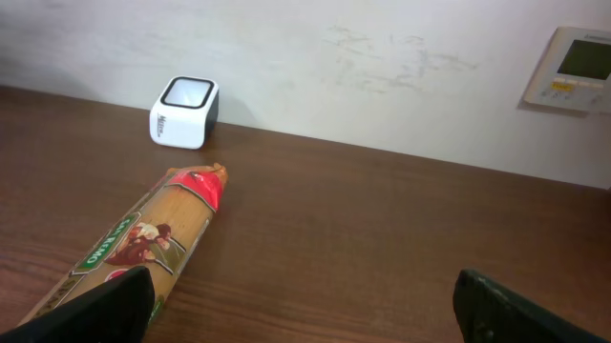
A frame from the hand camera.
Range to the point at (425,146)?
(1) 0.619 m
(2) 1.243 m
(1) 0.619 m

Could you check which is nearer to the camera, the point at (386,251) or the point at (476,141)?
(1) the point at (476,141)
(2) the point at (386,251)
(2) the point at (386,251)

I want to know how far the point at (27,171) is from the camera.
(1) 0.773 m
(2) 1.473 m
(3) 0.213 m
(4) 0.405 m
(4) 0.405 m

